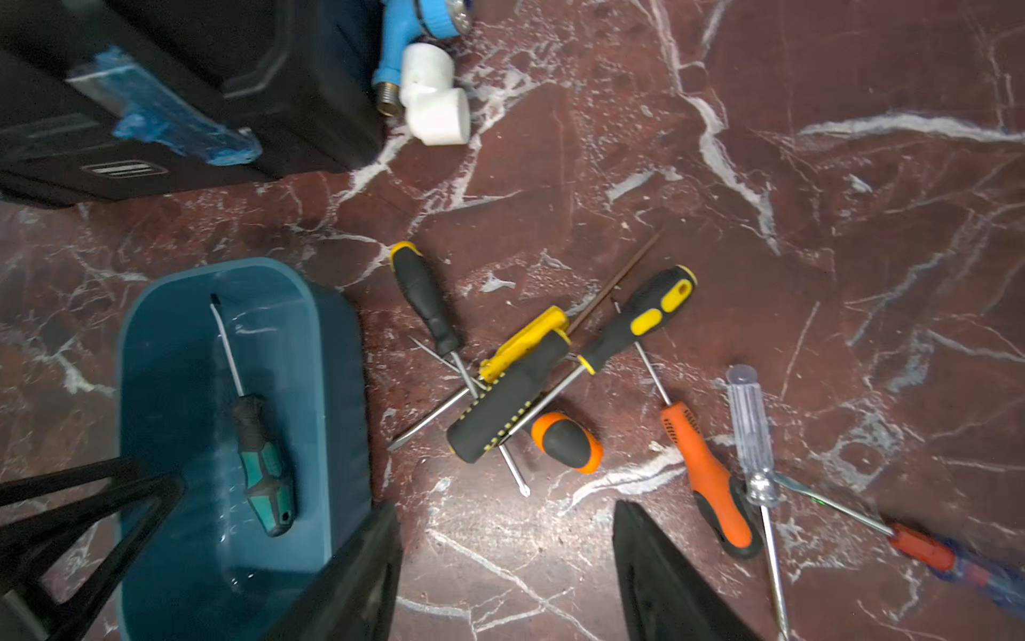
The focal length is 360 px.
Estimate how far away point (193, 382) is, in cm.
28.8
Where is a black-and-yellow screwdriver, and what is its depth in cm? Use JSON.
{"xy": [503, 410], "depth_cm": 21.4}
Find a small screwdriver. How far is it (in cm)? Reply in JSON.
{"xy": [268, 475], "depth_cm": 26.3}
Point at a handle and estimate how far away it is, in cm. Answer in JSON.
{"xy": [418, 283], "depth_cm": 25.4}
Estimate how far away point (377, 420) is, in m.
0.277
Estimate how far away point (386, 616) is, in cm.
8.4
